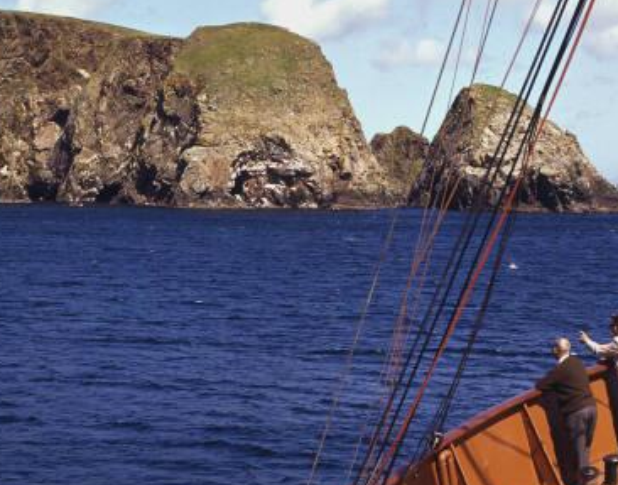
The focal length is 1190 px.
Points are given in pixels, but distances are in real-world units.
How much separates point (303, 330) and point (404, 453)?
81.5 feet

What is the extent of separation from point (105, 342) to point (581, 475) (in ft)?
119

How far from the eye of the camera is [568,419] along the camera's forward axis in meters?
12.2

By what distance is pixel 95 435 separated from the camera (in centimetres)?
2964

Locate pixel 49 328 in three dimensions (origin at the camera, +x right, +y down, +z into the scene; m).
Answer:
(-10.55, 3.51, 49.98)

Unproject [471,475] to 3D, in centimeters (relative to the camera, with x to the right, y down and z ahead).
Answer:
(165, 236, 1204)

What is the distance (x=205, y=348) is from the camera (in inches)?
1776

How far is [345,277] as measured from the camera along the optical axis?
3017 inches

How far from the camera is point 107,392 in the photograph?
118ft

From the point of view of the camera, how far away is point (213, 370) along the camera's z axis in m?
40.0

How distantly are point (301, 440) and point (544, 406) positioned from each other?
56.2 ft

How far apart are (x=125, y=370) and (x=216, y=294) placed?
2556cm

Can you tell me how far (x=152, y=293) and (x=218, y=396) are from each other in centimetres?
3069

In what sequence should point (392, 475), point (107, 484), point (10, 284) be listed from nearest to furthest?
point (392, 475), point (107, 484), point (10, 284)

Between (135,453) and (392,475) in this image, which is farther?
(135,453)

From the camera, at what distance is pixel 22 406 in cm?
3312

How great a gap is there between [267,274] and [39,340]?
107 feet

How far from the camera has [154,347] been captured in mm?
45649

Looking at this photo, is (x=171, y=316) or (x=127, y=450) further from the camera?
(x=171, y=316)

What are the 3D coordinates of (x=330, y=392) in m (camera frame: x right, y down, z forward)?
(0.65, 4.45, 35.54)

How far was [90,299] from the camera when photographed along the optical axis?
61.4 metres

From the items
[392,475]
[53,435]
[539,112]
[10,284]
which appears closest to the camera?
[539,112]

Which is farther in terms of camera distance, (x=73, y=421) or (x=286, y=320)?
(x=286, y=320)
